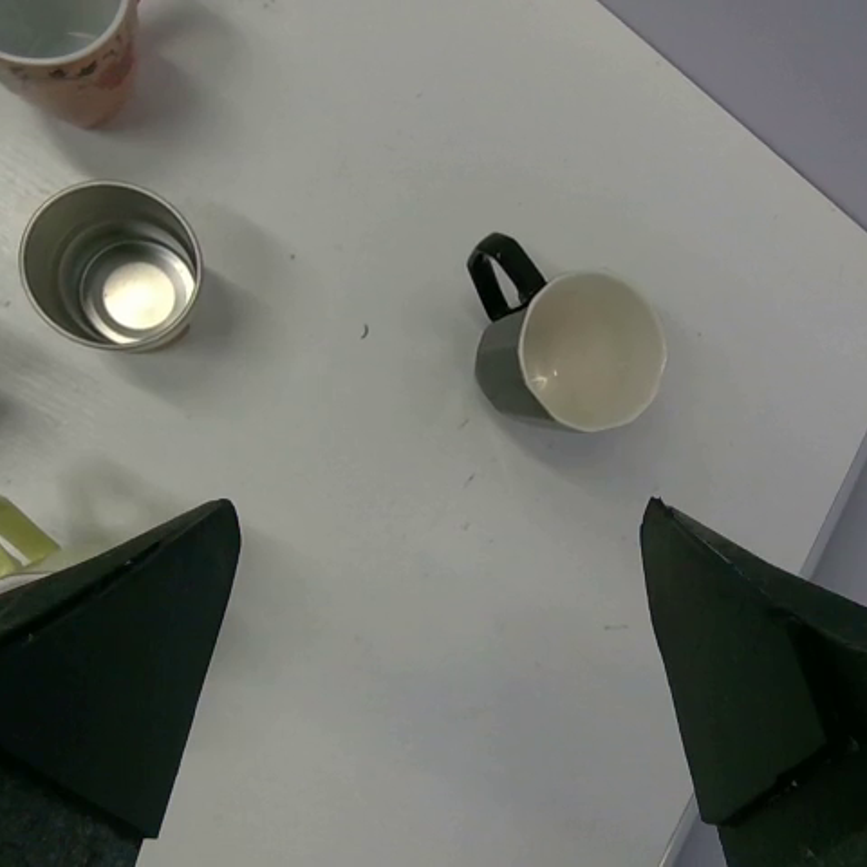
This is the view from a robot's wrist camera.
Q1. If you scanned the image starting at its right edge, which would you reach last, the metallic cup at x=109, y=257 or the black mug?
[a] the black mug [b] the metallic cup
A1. [b]

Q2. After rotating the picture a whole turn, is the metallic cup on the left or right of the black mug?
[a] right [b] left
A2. [b]

